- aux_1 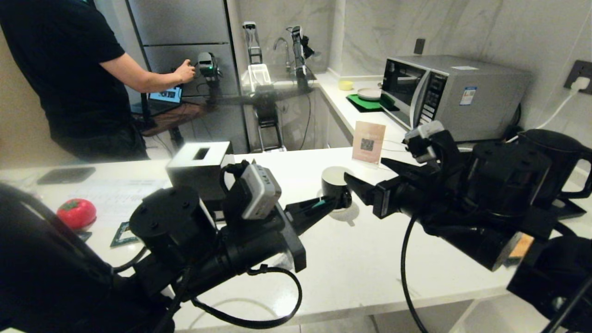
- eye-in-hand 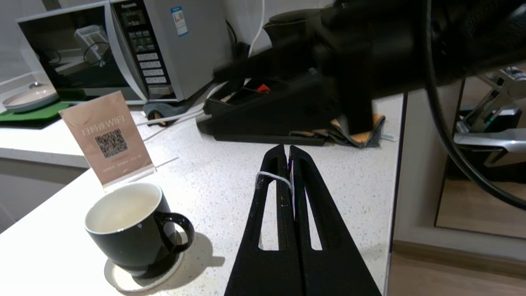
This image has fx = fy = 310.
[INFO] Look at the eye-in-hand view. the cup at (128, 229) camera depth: 32 cm
